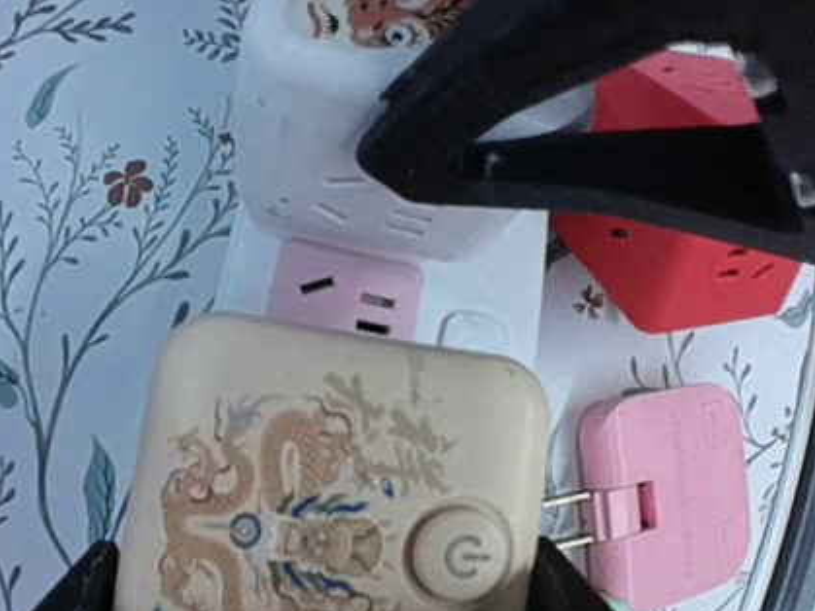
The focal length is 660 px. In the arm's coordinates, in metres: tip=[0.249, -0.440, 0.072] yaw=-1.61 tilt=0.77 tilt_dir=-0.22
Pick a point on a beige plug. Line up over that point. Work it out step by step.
Beige plug: at (333, 528)
Where the gripper would land: (319, 580)
Offset right in the picture ≈ -0.001 m
Offset up in the picture ≈ 0.011 m
Picture right, in the arm's axes = (cos(yaw), sin(yaw)) = (cos(-1.61), sin(-1.61)) = (-0.039, -0.999)
Picture up, in the arm's axes = (-sin(yaw), cos(yaw)) = (0.999, -0.039)
Move = offset right × picture right + offset up × picture up = -0.001 × (-0.039, -0.999) + 0.011 × (0.999, -0.039) = (0.011, 0.001) m
Goal = tip + move = (0.249, -0.440) + (0.011, 0.001) = (0.260, -0.439) m
Length of the move = √(0.011² + 0.001²) = 0.011 m
Lined up before the move (within 0.02 m)? 0.011 < 0.02, so yes
